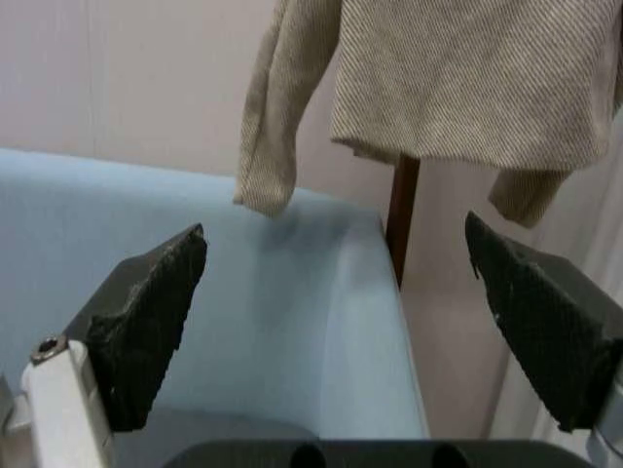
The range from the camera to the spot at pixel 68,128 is 73.5 centimeters.
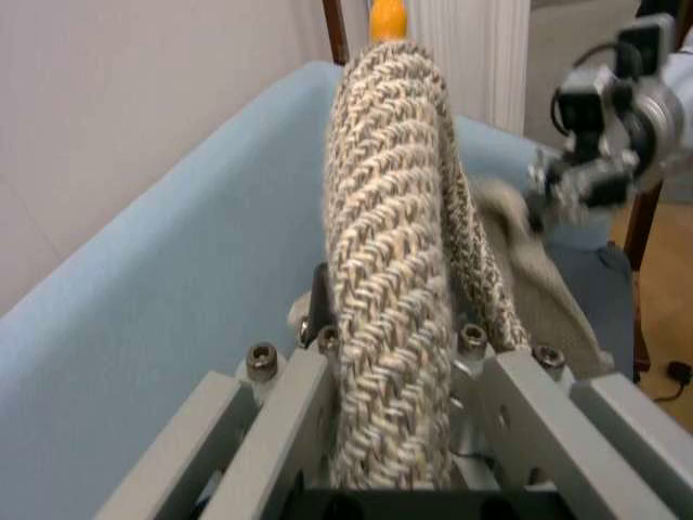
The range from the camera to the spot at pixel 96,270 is 51.1 centimeters.
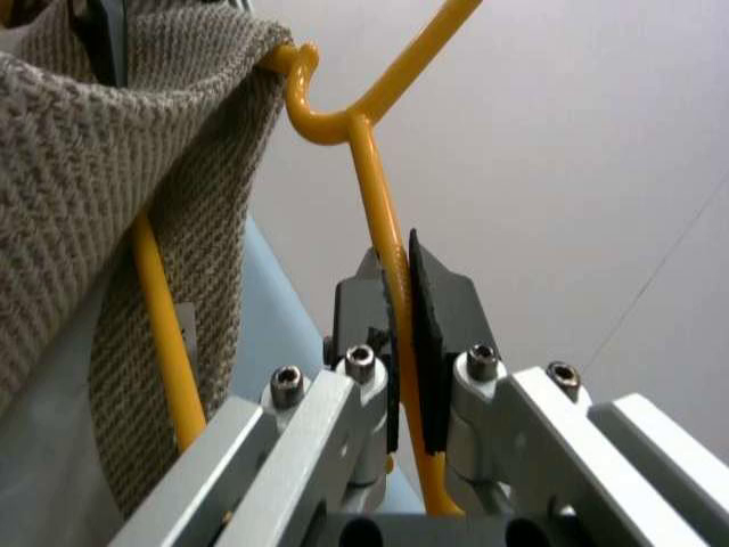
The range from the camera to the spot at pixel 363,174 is 13.4 centimeters.
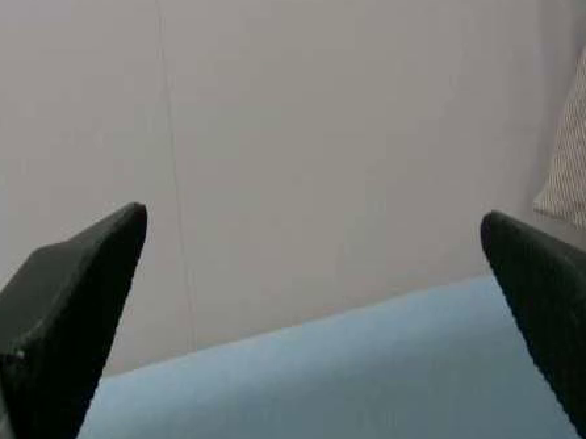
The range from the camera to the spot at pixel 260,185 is 66.8 centimeters.
